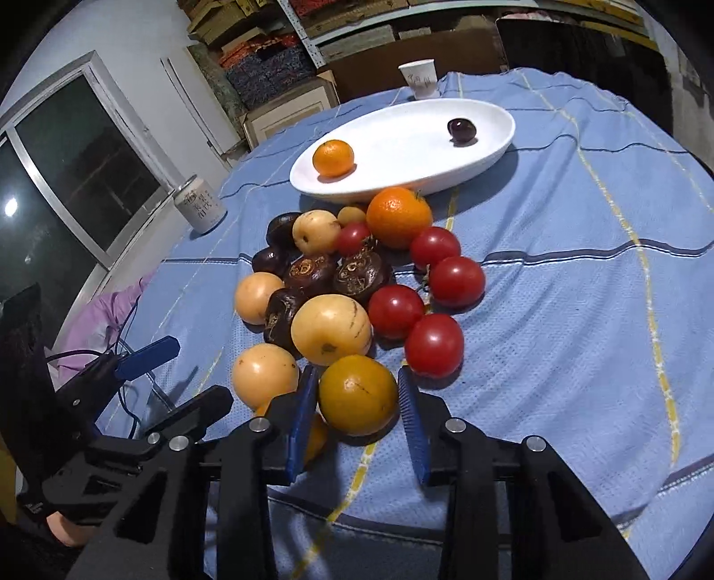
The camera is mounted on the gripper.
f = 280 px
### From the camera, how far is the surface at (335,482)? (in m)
Maybe 0.11 m.

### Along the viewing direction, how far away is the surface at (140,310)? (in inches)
Close to 13 in.

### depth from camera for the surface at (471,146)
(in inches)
9 in, roughly.

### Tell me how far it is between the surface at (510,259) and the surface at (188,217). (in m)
0.44 m

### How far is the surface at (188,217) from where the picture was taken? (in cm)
Its depth is about 36 cm.

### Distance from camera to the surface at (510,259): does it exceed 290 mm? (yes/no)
no

